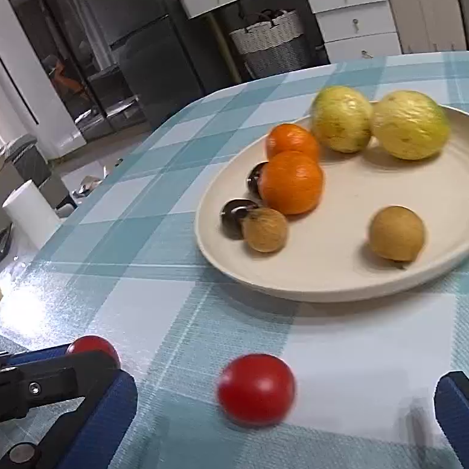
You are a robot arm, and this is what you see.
Q: Pick the nearer of the dark fruit at (235, 212) and the red tomato at (255, 386).
A: The red tomato.
Q: The plate at (463, 189) — depth?
A: 0.208m.
Q: Would you mind estimating how wide the red tomato at (255, 386) is?
A: 0.031m.
